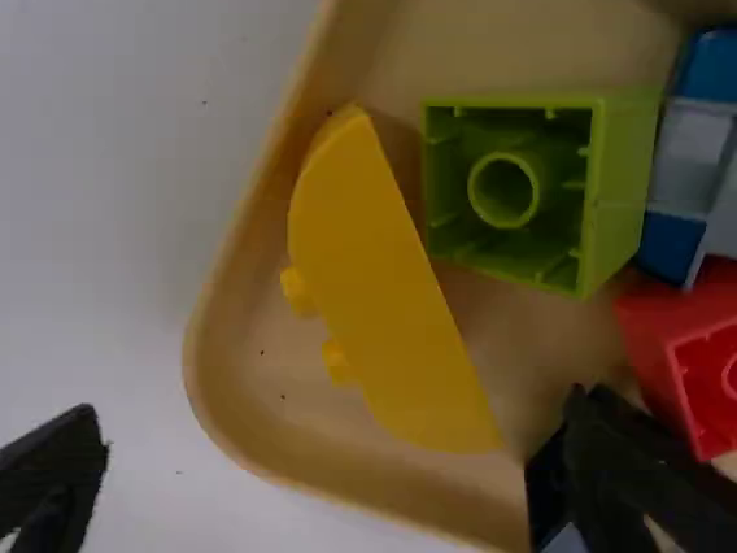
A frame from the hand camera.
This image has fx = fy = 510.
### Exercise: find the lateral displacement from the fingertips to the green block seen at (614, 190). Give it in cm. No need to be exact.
Right by 4 centimeters.

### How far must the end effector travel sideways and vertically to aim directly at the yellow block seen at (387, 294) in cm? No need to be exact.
Right by 1 centimeter / up by 3 centimeters.

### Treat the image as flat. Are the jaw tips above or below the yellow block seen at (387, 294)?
In the image, the jaw tips are below the yellow block seen at (387, 294).

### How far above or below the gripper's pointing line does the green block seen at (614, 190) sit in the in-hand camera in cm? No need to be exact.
Up by 5 centimeters.

